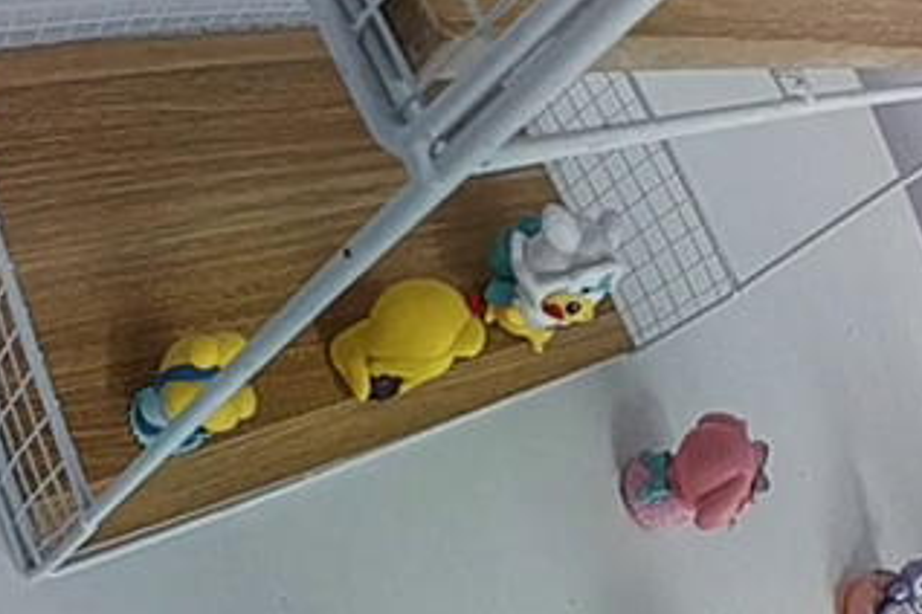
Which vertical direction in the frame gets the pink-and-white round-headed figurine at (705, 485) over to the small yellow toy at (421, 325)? Up
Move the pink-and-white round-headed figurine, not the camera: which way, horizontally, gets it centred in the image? Left
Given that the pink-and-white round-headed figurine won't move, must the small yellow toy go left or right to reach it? Right
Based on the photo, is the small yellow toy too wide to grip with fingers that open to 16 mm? Yes
